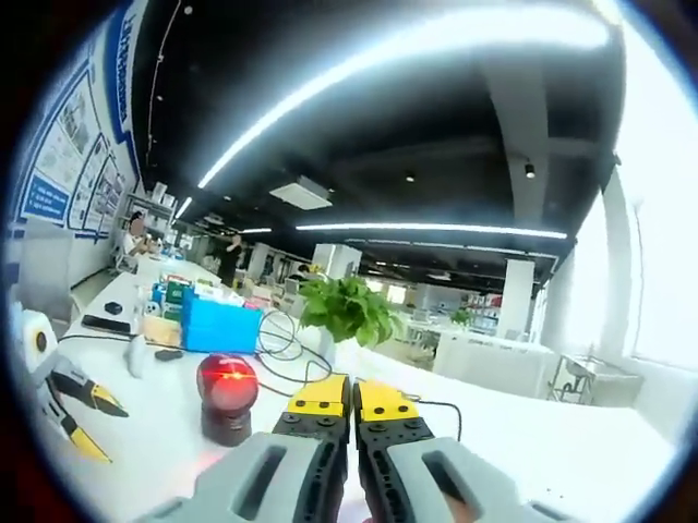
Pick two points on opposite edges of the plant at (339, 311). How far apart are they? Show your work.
Physical span ~ 29.8 cm
Endpoints: (302, 313), (392, 310)
Span in the image = sqrt((392 - 302)**2 + (313 - 310)**2) = 90 px
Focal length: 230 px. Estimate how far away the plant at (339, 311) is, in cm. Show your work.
Depth = focal length * physical span / span in the image = 230 * 29.8 / 90 = 76.2 cm
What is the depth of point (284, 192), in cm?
391.0
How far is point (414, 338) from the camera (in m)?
4.107
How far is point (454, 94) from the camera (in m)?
1.490
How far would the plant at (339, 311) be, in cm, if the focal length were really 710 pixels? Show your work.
Depth = focal length * physical span / span in the image = 710 * 29.8 / 90 = 235.1 cm
